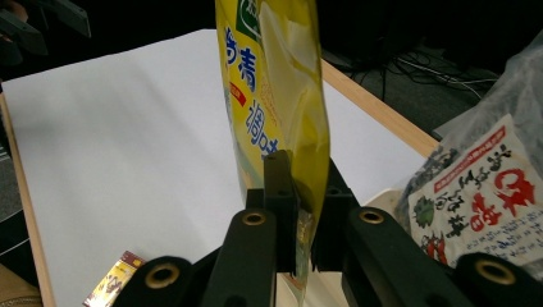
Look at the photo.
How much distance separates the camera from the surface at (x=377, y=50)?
About 169.1 centimetres from the camera.

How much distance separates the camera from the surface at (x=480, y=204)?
About 19.7 centimetres from the camera.

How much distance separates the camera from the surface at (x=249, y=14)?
About 10.7 centimetres from the camera.

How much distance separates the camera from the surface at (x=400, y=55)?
About 197.1 centimetres from the camera.

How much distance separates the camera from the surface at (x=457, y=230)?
About 21.0 centimetres from the camera.

